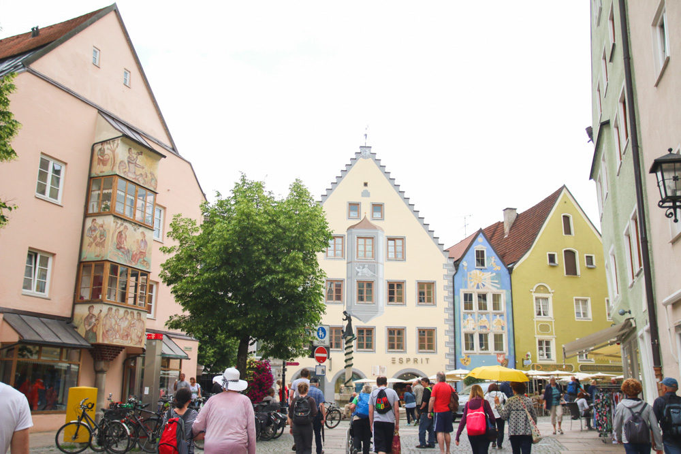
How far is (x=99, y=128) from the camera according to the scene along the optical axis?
2405 cm

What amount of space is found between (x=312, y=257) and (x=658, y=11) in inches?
559

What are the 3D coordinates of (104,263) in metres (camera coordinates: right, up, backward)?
(-8.13, -1.27, -22.55)

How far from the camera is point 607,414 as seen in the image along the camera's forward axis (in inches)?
683

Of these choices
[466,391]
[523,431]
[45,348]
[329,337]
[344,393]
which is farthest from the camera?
[329,337]

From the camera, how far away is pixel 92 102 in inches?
964

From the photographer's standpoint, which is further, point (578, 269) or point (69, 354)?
point (578, 269)

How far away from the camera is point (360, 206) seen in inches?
1662

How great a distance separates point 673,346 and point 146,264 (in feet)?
60.2

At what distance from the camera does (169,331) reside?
2884 centimetres

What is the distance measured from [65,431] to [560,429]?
14.6m

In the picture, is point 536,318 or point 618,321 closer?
point 618,321

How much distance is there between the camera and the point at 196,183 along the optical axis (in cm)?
3209

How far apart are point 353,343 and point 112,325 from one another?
1968 cm

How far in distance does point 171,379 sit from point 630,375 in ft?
60.0

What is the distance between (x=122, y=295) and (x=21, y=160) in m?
5.68

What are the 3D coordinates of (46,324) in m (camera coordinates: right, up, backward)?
(-9.40, -3.12, -20.94)

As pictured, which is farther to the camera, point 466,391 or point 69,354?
point 466,391

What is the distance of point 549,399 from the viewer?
69.6ft

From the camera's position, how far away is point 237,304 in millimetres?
22812

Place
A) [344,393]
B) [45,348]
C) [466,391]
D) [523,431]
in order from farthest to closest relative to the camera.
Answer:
[466,391], [344,393], [45,348], [523,431]

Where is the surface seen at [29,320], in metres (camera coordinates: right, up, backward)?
(-9.70, -2.91, -20.42)

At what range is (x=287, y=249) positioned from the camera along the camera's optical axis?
22.8 m
